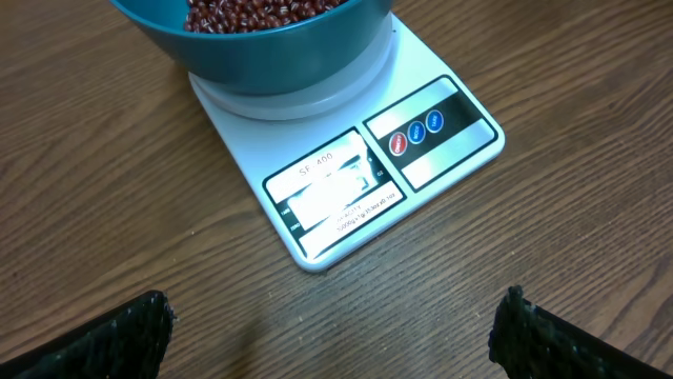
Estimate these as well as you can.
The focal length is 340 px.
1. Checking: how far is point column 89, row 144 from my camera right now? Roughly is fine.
In camera coordinates, point column 89, row 144 has a depth of 25 cm.
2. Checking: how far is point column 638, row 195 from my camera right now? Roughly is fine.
In camera coordinates, point column 638, row 195 has a depth of 21 cm.
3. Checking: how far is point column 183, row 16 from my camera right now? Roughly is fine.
In camera coordinates, point column 183, row 16 has a depth of 22 cm.
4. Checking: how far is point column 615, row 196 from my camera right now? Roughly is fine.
In camera coordinates, point column 615, row 196 has a depth of 21 cm.
